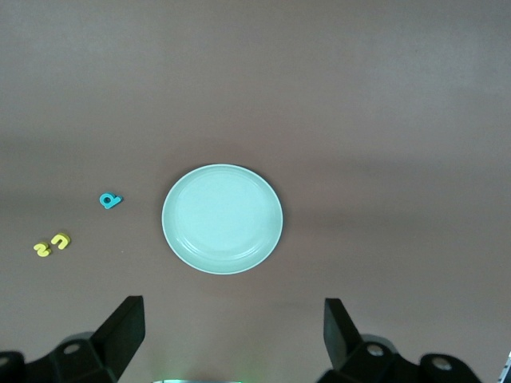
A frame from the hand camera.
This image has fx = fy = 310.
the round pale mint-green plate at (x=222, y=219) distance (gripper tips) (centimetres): 37.1
